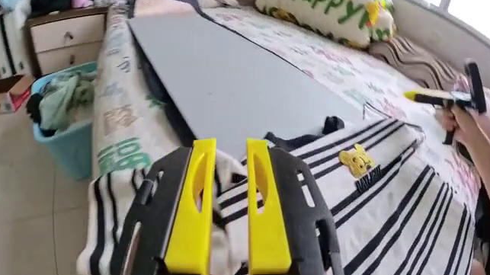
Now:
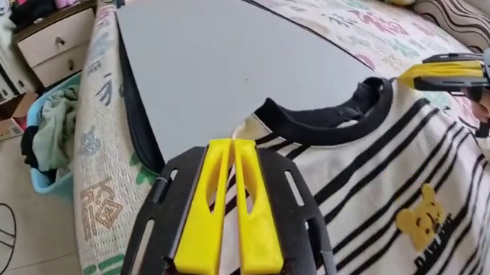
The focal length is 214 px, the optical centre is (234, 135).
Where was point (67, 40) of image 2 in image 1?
[75, 37]
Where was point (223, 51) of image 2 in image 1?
[211, 55]
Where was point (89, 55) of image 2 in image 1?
[106, 45]
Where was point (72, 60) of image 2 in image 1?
[74, 56]
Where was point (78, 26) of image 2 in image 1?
[88, 27]
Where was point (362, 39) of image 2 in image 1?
[310, 62]
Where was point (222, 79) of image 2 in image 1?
[208, 68]
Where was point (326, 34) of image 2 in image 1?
[284, 57]
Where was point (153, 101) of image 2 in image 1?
[164, 71]
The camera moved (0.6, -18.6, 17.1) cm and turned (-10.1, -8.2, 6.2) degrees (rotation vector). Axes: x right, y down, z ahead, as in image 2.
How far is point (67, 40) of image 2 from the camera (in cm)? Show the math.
In image 1: (75, 37)
Lens distortion: too large to triangulate
Depth by eye ≈ 95.4 cm
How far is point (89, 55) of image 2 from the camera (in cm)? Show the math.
In image 1: (106, 45)
Lens distortion: too large to triangulate
Depth by eye ≈ 54.1 cm
